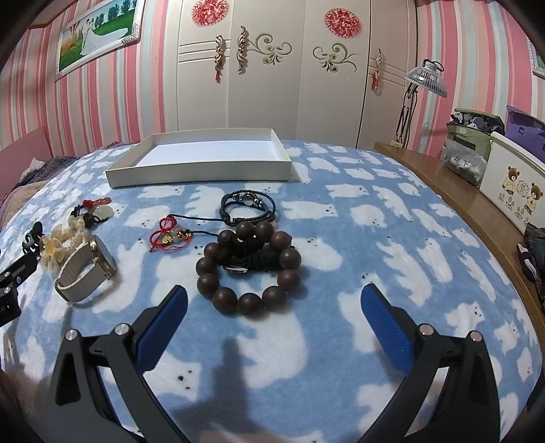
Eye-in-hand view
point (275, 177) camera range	33.5 centimeters.
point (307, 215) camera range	26.6 centimeters.
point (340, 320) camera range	15.0 centimeters.
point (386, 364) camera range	11.5 centimeters.
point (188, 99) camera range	100.3 centimeters.
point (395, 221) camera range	26.9 centimeters.
